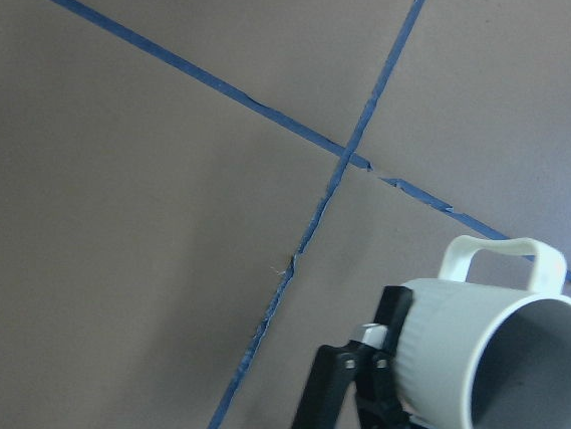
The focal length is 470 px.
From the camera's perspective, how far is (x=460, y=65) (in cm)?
46.5

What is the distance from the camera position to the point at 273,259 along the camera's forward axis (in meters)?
0.435

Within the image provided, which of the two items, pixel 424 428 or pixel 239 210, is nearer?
pixel 424 428

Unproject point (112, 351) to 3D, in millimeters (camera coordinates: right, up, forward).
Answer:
(-151, -119, 407)

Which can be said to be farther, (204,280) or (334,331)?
(334,331)

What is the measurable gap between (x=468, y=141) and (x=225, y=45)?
0.257 meters

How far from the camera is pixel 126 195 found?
0.399m

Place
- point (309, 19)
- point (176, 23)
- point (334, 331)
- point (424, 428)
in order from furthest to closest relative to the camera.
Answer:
point (334, 331) → point (309, 19) → point (176, 23) → point (424, 428)

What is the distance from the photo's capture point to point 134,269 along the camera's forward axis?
1.331 ft

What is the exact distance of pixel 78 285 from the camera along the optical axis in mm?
396

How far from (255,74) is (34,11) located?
0.186 meters

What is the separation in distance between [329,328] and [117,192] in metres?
0.233

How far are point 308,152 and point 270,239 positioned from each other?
0.089 metres

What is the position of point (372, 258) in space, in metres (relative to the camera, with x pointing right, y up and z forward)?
(0.085, -0.043, 0.458)

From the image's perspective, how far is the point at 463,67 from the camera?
46.6 centimetres

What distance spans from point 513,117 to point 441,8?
0.438 feet

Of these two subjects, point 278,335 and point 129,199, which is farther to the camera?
point 278,335

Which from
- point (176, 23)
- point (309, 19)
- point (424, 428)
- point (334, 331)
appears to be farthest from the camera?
point (334, 331)

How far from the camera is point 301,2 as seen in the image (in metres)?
0.422

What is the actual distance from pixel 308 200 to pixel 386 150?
0.302 feet

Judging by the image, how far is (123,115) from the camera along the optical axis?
393mm

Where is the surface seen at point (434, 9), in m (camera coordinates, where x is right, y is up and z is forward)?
(0.145, 0.199, 0.453)

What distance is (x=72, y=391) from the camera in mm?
401
